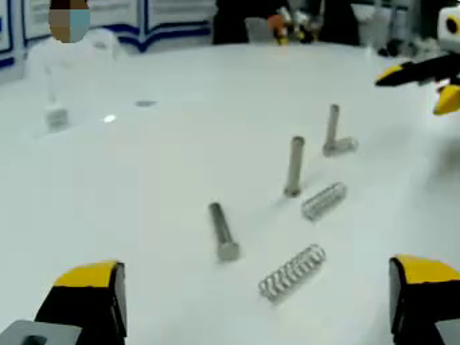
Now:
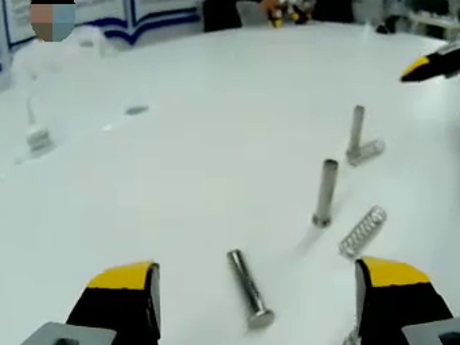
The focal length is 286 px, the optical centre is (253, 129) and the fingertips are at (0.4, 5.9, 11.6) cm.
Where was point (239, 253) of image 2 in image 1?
[218, 205]
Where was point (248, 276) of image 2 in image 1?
[223, 222]
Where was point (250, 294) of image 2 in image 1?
[223, 232]
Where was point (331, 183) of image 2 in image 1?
[298, 157]
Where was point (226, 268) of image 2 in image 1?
[207, 216]
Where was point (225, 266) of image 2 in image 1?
[206, 214]
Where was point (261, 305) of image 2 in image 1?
[230, 240]
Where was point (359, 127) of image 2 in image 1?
[335, 123]
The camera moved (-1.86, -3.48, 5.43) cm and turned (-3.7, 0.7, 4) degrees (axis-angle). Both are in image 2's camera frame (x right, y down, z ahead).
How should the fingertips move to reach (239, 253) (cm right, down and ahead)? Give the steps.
Same point in image 1: (218, 205)
Lens distortion: too large to triangulate
Depth ≈ 18.4 cm
Right of the camera ≈ -0.9 cm
Down from the camera ≈ 8.5 cm
From the fingertips = (right, down, depth) - fingertips = (-0.9, 8.5, 18.4) - (0.4, 5.9, 11.6) = (-1.3, 2.6, 6.8) cm
Between the fingers? no
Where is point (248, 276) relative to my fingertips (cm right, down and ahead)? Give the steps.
Same point in image 1: (223, 222)
Lens distortion: too large to triangulate
Depth ≈ 16.5 cm
Right of the camera ≈ -0.3 cm
Down from the camera ≈ 9.3 cm
From the fingertips = (right, down, depth) - fingertips = (-0.3, 9.3, 16.5) - (0.4, 5.9, 11.6) = (-0.7, 3.4, 4.9) cm
Between the fingers? no
